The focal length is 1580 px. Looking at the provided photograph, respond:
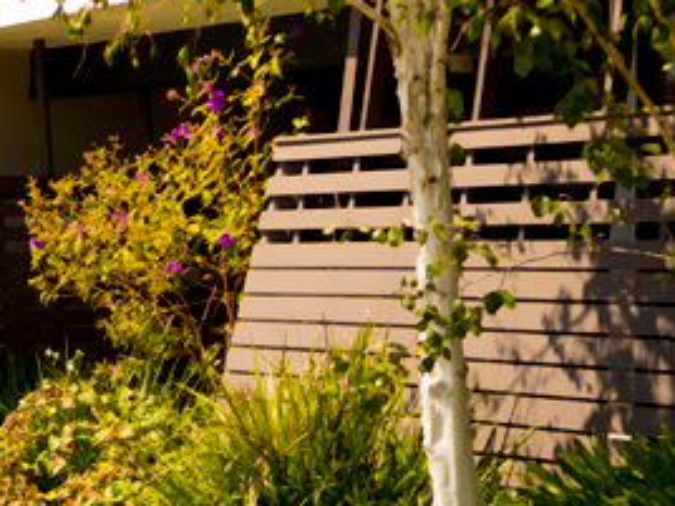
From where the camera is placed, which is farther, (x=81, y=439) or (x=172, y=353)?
(x=172, y=353)

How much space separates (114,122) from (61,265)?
518 centimetres

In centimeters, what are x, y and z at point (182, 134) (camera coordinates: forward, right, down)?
(1157, -113, -87)

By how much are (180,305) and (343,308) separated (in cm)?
249

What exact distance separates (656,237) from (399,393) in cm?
168

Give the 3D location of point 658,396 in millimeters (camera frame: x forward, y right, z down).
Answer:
(7777, 1507, 682)

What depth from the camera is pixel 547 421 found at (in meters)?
8.20

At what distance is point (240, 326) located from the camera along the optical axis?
999 cm

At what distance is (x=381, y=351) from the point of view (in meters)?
8.63

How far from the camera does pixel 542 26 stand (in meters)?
5.15

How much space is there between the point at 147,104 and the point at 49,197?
5.92 feet

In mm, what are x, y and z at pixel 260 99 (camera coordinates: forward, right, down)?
(11706, -567, -1132)

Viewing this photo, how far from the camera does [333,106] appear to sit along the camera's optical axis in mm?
15734

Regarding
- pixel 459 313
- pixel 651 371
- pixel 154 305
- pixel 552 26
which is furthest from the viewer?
pixel 154 305

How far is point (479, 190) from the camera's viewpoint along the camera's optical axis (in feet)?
29.5

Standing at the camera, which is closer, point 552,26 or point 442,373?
point 552,26

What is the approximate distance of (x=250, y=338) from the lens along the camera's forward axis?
32.3ft

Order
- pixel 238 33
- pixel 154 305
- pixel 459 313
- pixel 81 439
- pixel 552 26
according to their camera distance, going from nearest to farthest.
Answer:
pixel 552 26 < pixel 459 313 < pixel 81 439 < pixel 154 305 < pixel 238 33

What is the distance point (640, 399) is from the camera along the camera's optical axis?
7.86 m

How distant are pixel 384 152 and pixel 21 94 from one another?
7661mm

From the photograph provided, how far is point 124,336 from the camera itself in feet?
37.6

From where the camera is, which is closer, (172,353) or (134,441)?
(134,441)

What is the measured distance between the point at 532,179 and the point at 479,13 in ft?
11.5
